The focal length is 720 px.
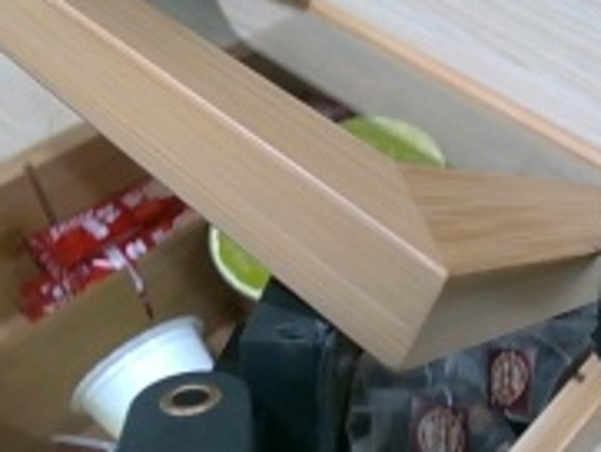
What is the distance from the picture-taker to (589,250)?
0.102 meters

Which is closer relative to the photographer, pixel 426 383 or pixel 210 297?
pixel 426 383

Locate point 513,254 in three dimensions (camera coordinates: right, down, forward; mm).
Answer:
(25, 3, 83)

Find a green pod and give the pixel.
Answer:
[380, 141]

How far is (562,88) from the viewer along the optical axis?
43.5 cm

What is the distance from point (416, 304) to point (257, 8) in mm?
283

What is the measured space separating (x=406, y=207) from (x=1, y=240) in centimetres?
25.9

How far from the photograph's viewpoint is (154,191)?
0.304 metres

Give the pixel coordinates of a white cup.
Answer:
[137,370]

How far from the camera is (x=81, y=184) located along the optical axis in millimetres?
317

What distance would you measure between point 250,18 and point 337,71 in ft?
0.147

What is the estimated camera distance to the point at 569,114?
41.8 cm

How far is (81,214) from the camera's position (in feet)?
1.014

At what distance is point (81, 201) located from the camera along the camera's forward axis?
321mm

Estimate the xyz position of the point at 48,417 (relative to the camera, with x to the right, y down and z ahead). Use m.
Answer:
(-0.087, 0.068, 0.272)

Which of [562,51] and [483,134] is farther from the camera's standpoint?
[562,51]

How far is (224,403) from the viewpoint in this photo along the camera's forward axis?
70mm

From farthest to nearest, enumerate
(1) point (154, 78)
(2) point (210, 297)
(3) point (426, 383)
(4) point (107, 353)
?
(2) point (210, 297), (4) point (107, 353), (3) point (426, 383), (1) point (154, 78)

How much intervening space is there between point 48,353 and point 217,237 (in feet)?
0.219
